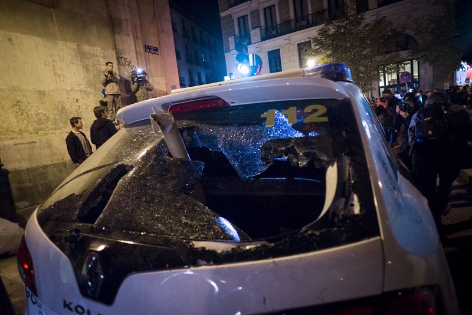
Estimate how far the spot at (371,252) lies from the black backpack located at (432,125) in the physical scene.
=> 2.33 meters
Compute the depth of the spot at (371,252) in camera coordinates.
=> 1.04 meters
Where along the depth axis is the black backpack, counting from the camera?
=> 2.87 meters
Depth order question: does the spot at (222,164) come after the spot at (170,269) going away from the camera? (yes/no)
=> Yes
